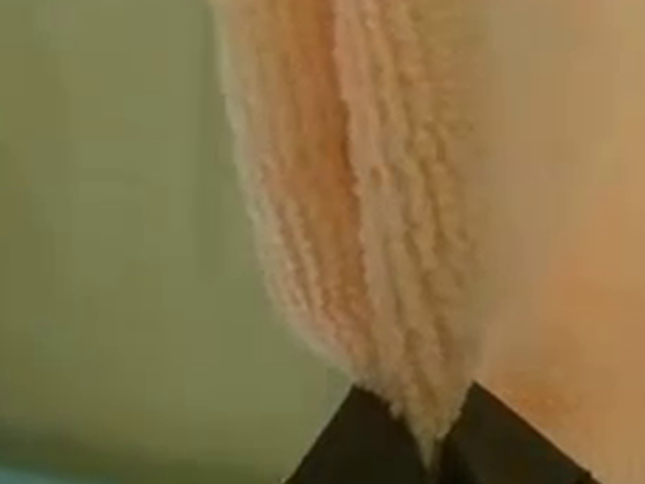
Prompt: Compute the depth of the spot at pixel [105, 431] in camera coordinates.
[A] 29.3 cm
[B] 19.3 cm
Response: A

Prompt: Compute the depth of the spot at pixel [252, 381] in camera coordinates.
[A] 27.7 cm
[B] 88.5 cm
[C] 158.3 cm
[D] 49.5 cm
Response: A

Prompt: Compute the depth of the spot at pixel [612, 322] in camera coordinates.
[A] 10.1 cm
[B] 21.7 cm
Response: B

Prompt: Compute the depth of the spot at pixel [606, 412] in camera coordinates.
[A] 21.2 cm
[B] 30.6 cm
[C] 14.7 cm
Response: A

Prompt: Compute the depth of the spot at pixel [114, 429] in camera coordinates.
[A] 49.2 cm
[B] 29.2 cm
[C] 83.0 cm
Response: B

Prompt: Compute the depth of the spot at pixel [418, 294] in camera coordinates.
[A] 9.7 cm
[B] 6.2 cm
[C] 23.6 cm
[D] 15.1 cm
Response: A

